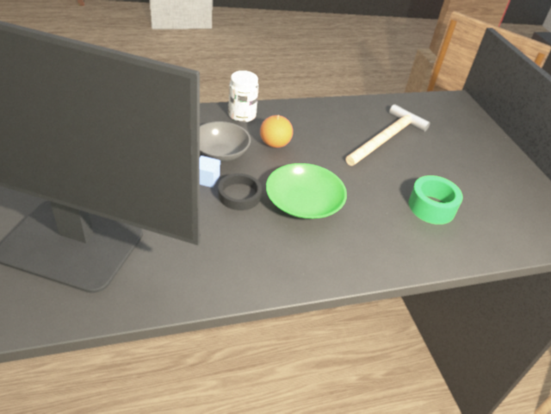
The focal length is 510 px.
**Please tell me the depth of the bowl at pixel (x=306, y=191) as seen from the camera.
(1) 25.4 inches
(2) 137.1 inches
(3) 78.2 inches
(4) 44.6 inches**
4

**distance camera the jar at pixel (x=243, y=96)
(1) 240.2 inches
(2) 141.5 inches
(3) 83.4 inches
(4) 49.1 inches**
4

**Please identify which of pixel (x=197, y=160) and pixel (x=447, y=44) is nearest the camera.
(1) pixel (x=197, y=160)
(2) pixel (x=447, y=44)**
1

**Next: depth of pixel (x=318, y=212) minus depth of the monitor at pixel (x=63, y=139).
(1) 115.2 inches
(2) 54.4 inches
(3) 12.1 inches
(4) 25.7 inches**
3

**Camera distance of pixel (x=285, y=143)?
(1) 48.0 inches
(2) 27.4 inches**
1

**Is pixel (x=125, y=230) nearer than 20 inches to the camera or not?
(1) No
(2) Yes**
1

